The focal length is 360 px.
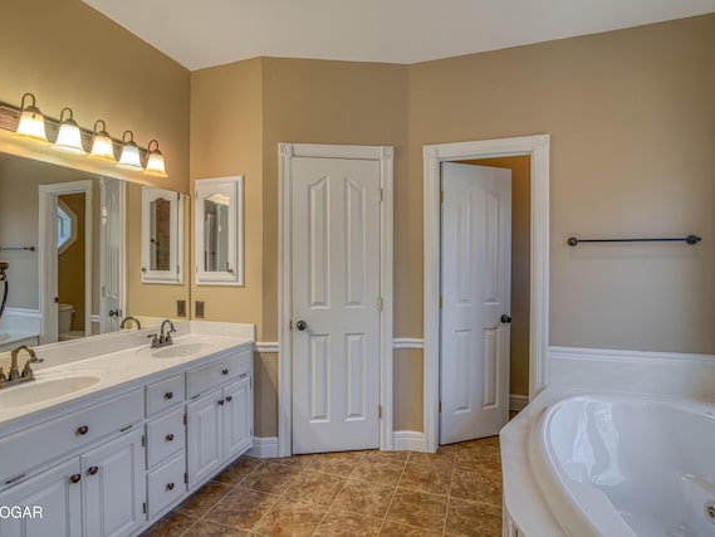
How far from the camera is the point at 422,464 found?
2333mm

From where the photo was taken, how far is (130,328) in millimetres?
2151

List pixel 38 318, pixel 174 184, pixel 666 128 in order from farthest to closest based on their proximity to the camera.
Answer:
pixel 174 184
pixel 666 128
pixel 38 318

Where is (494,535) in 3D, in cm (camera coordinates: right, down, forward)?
(64, 125, 173)

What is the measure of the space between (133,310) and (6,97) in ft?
3.88

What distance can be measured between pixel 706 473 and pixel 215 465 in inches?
93.2

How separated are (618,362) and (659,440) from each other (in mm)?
432

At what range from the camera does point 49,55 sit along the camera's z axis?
1.75m

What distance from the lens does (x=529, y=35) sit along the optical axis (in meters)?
2.17

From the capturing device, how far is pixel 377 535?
1.73 metres

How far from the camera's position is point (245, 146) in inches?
96.0

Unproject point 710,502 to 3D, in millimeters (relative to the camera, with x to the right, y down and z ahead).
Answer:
(1454, 964, 1534)

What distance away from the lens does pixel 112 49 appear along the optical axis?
2.06m

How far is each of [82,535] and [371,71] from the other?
2.82 metres

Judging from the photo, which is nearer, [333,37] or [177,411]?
[177,411]

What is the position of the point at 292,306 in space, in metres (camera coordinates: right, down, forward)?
(-0.43, 0.25, 2.41)

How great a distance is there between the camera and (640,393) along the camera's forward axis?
204 cm

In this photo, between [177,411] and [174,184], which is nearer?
[177,411]

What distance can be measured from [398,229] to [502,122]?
36.0 inches

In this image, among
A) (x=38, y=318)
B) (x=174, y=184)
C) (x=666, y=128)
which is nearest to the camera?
(x=38, y=318)

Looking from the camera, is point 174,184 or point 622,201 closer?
point 622,201

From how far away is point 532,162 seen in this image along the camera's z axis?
7.31 ft

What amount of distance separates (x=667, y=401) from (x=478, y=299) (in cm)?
114
